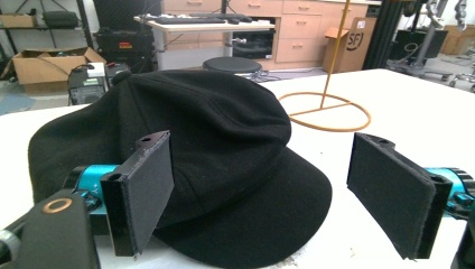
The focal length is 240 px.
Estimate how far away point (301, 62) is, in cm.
319.7
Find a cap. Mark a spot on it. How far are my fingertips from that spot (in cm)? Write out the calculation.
Where the fingertips would meet: pixel (258, 150), depth: about 11.4 cm
Cap: pixel (213, 151), depth: about 20.4 cm
Forward = object depth - fingertip depth = 20.4 - 11.4 = 9.0 cm
Right of the fingertips: about -3.0 cm
Down from the fingertips: about 0.7 cm
Total distance = sqrt(forward^2 + right^2 + down^2) = sqrt(9.0^2 + (-3.0)^2 + 0.7^2) = 9.5 cm
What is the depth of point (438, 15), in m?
2.927
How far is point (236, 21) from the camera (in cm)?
161.1
